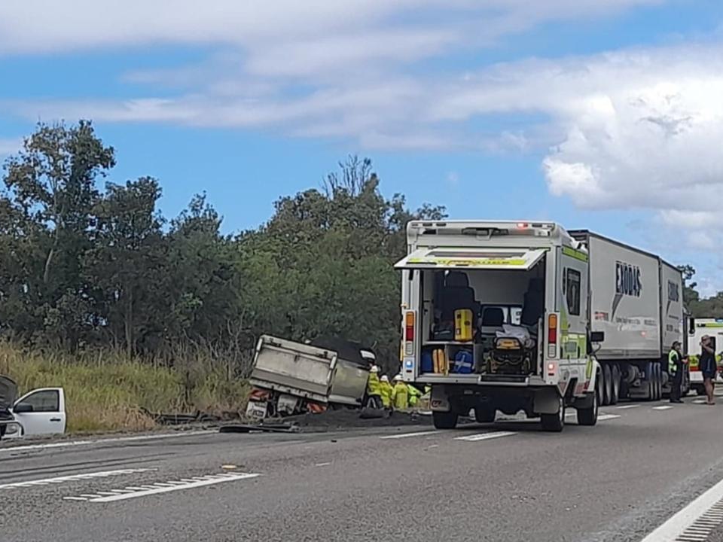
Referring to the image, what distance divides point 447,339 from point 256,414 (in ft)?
19.2

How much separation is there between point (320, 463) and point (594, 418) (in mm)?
9658

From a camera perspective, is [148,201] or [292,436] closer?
[292,436]

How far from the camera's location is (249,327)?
57.2m

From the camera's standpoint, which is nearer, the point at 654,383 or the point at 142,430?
the point at 142,430

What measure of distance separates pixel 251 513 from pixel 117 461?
172 inches

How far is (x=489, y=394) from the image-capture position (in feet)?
65.7

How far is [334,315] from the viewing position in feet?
216

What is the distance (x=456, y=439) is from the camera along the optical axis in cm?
1789

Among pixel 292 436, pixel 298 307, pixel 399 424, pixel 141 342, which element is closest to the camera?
pixel 292 436

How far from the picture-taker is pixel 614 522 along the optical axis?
390 inches

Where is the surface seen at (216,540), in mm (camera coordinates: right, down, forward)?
(-945, 1756, 8512)

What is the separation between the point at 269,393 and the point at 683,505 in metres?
14.3

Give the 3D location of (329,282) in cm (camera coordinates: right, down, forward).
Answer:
(-164, 60, 6679)

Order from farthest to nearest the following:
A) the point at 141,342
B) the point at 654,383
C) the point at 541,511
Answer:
the point at 141,342
the point at 654,383
the point at 541,511

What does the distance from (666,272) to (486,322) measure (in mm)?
20185

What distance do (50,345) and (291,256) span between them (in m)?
30.0

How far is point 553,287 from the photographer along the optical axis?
19.3m

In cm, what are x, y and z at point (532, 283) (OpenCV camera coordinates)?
(263, 19, 2025)

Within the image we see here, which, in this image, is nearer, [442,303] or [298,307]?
[442,303]

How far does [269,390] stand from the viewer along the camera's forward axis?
80.7 ft

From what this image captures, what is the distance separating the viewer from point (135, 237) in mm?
51090

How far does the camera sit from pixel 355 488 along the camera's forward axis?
1155 cm
